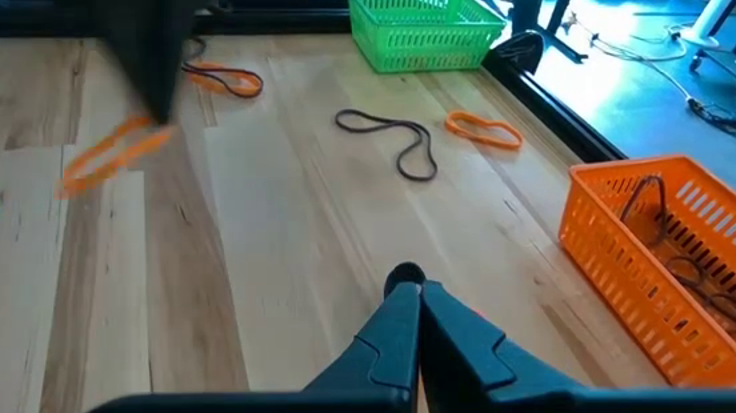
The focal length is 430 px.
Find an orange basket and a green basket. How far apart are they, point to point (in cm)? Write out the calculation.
Orange basket: pixel (707, 353), depth ≈ 21.5 cm
Green basket: pixel (424, 28), depth ≈ 42.6 cm
Gap in the image plane ≈ 28.6 cm
Depth gap = 42.6 - 21.5 = 21.1 cm
Straight-line distance = sqrt(gap in the image plane^2 + depth gap^2) = sqrt(28.6^2 + 21.1^2) = 35.5 cm
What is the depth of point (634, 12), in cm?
361.5
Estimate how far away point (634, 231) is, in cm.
32.6
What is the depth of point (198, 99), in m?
0.376
